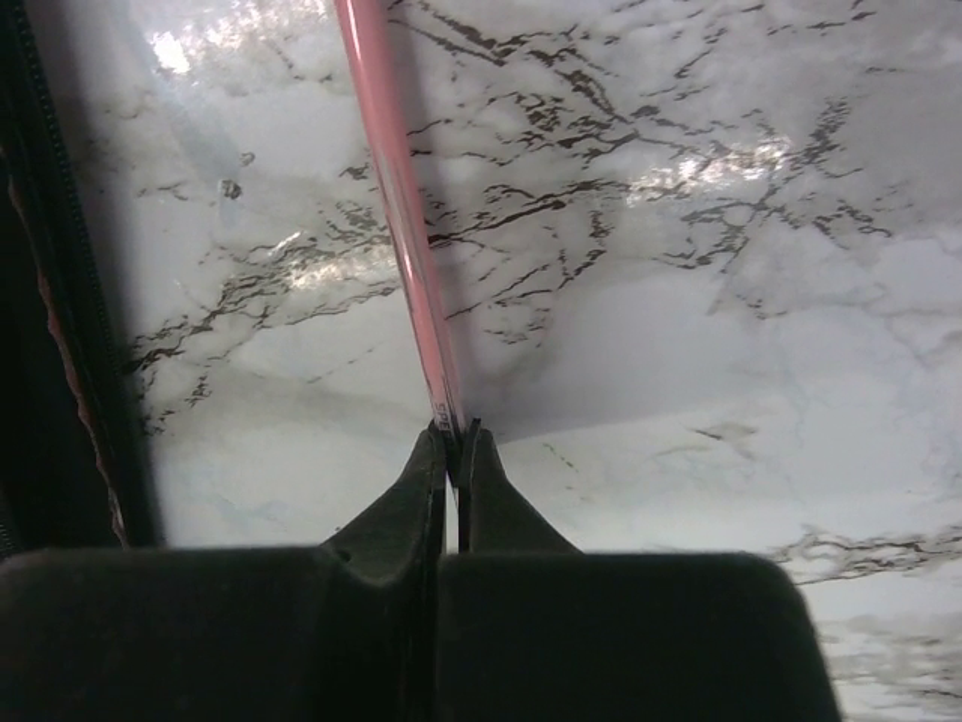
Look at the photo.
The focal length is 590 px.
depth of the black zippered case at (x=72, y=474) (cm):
16.5
